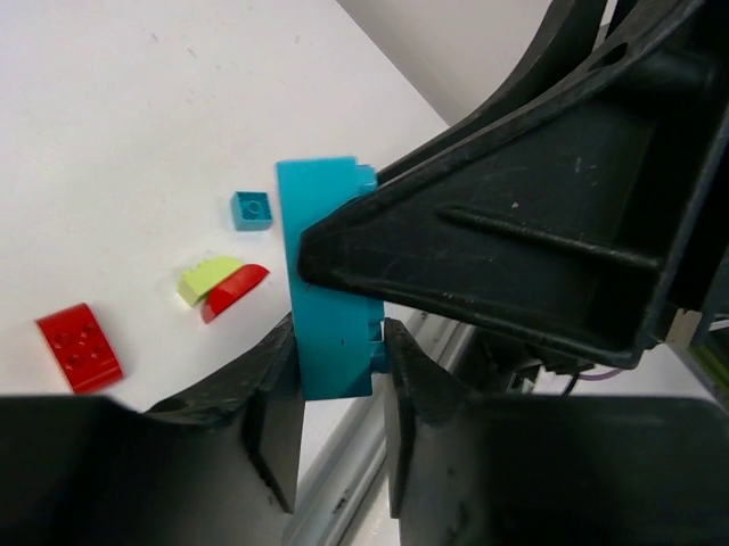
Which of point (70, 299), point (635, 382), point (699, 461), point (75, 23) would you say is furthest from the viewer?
point (635, 382)

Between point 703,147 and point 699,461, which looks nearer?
point 699,461

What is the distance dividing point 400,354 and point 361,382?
2.0cm

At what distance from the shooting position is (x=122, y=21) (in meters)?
0.441

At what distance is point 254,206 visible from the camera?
426mm

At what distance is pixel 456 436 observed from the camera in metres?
0.043

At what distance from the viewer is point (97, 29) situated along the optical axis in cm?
42.4

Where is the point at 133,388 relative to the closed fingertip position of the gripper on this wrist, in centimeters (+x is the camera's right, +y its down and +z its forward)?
(-16.9, 6.8, 18.7)

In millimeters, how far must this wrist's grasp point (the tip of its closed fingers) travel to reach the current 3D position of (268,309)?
279

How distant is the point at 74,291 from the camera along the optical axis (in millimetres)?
338

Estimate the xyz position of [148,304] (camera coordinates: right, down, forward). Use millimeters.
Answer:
(-176, 22, 363)

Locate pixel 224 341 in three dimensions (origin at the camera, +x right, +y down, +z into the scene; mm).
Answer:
(-120, 56, 384)

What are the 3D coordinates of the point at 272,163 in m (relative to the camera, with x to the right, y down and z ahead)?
(-0.098, -0.122, 0.477)

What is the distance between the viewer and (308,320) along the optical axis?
0.115 m

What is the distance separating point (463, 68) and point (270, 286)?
1.478 ft

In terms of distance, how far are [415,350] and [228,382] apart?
4.5 cm

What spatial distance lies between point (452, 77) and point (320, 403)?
20.35 inches

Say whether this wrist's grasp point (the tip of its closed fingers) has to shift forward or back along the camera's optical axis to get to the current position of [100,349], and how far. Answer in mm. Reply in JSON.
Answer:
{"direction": "forward", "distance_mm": 152}

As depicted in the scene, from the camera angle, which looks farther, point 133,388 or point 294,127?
point 294,127

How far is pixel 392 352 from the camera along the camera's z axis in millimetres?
110

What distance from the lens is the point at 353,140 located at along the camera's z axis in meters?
0.553

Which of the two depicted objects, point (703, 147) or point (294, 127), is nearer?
point (703, 147)

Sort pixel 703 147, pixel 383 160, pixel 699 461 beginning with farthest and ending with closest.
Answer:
pixel 383 160 > pixel 703 147 > pixel 699 461

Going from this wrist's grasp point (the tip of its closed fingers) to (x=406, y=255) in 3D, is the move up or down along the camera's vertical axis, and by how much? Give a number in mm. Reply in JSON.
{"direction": "up", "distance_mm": 22}

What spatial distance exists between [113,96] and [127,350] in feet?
0.784

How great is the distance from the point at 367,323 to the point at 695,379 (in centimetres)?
90.8

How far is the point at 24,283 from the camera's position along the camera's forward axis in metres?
0.323
